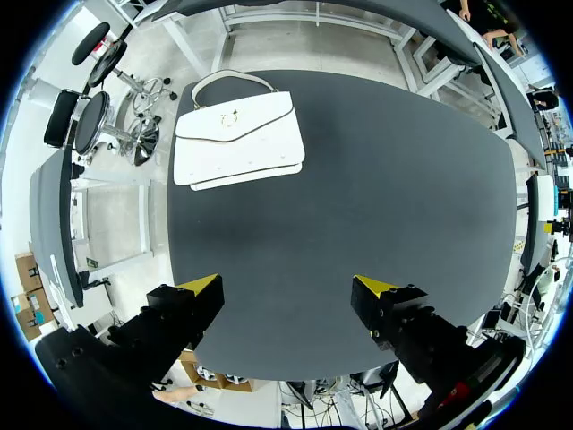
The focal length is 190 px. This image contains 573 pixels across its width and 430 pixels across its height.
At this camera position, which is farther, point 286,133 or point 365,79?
point 365,79

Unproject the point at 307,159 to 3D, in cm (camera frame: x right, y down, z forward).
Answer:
(3.7, -9.2, 31.8)

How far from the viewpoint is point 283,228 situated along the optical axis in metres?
0.322

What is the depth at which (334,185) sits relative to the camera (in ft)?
1.046

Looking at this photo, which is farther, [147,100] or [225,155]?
[147,100]

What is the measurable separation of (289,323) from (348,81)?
20.08 inches

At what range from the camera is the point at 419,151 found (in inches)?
12.40

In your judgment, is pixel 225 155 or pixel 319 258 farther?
pixel 319 258

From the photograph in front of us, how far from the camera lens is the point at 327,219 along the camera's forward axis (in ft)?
1.052

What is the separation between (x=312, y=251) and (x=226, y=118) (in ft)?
0.849

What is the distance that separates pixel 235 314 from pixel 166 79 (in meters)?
1.712

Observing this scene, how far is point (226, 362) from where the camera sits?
334mm

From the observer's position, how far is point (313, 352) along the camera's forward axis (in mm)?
331

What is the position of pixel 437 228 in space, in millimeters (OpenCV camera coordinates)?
(333, 35, 320)

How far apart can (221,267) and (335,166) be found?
27.4 cm

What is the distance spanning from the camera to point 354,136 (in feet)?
1.036

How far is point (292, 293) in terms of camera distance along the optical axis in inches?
12.82
